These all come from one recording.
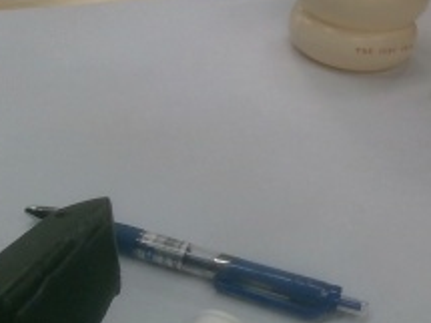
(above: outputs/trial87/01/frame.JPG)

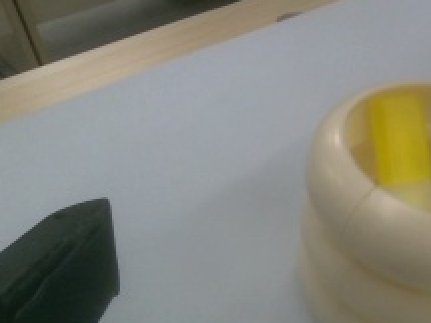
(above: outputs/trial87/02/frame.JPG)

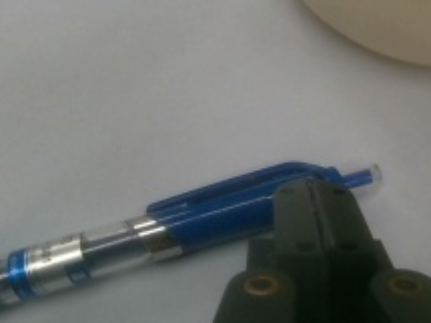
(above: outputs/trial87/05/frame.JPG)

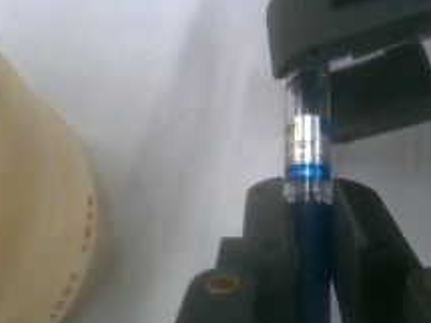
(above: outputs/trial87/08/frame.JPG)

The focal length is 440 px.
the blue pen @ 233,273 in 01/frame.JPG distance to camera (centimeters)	17.2
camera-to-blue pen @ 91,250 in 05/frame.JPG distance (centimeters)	10.9
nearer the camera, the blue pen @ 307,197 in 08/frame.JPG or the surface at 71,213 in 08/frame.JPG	blue pen @ 307,197 in 08/frame.JPG
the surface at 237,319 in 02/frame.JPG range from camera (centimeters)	21.3
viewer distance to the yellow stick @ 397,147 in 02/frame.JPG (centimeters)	18.8
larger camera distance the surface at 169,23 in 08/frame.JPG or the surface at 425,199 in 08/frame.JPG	surface at 169,23 in 08/frame.JPG
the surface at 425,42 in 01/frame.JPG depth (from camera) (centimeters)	37.7
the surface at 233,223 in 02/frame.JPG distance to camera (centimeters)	25.9
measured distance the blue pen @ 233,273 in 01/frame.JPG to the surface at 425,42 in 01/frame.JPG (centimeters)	31.3
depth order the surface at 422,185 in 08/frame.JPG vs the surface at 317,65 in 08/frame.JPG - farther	surface at 422,185 in 08/frame.JPG
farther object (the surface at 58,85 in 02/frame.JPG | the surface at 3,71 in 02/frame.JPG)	surface at 3,71 in 02/frame.JPG
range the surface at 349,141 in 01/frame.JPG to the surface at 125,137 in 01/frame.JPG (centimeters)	13.2
